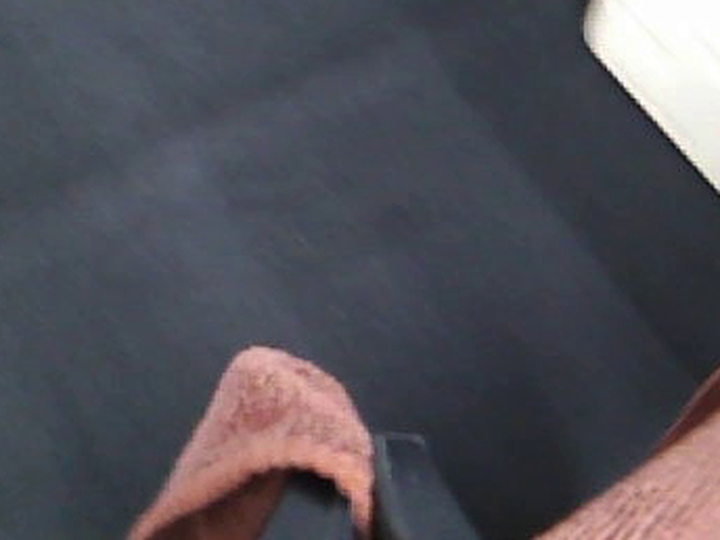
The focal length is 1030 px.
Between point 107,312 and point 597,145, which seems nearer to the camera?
point 107,312

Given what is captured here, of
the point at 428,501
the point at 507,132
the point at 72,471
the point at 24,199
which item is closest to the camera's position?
the point at 428,501

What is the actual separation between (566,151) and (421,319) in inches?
5.60

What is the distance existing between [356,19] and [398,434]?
257mm

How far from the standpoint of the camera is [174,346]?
504 millimetres

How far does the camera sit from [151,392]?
49.1 centimetres

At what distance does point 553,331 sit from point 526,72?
16.9 centimetres

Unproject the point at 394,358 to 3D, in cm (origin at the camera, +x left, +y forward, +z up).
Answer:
(-1.7, 51.9, -4.5)

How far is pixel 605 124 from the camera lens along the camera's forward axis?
1.992 ft

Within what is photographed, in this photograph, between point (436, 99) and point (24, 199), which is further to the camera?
point (436, 99)

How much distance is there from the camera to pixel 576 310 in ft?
1.795

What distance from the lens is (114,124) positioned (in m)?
0.555

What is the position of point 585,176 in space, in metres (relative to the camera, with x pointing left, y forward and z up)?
(-0.128, 0.587, 0.053)

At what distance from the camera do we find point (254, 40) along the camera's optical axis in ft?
1.955

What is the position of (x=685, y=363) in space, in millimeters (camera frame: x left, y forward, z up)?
(-170, 544, -49)

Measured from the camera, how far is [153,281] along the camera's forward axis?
0.517 m

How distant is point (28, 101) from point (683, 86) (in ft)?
1.182

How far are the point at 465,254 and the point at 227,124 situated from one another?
0.489 ft

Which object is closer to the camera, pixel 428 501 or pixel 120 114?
pixel 428 501

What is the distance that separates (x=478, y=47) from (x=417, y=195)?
116mm

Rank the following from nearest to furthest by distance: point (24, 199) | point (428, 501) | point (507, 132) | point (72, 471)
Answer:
point (428, 501)
point (72, 471)
point (24, 199)
point (507, 132)

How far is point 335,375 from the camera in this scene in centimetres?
50.9

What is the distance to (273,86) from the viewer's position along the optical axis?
0.582 metres
